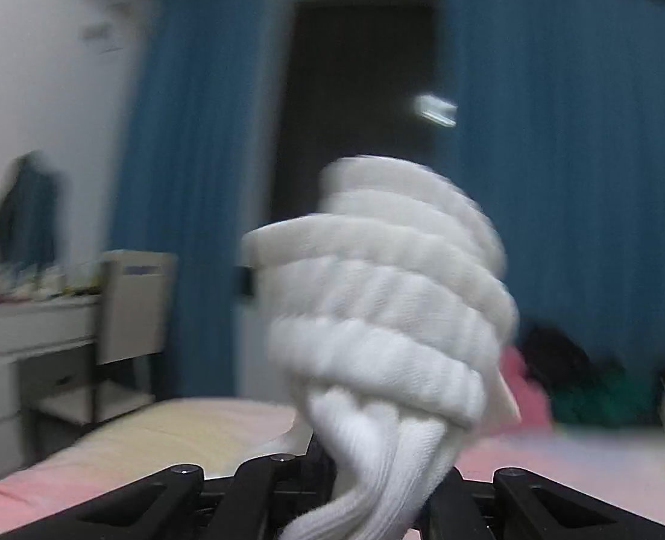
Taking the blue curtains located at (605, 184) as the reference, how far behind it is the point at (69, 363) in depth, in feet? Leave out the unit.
0.8

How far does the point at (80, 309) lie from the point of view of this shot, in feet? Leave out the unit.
4.8

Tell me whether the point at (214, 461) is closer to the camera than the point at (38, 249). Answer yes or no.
yes

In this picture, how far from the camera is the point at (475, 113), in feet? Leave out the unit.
5.6

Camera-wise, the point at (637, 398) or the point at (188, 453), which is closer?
point at (188, 453)

